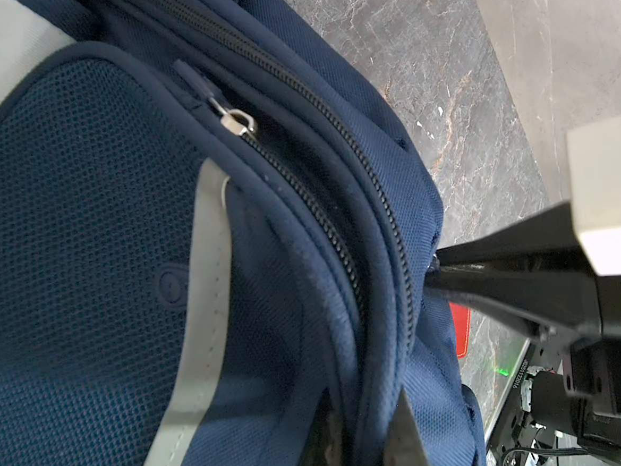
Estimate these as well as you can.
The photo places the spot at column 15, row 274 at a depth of 120 millimeters.
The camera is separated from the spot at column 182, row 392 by 122 millimeters.
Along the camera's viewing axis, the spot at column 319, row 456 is 66 millimeters out.
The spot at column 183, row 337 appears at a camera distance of 121 millimeters.
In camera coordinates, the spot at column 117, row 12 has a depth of 123 millimeters.
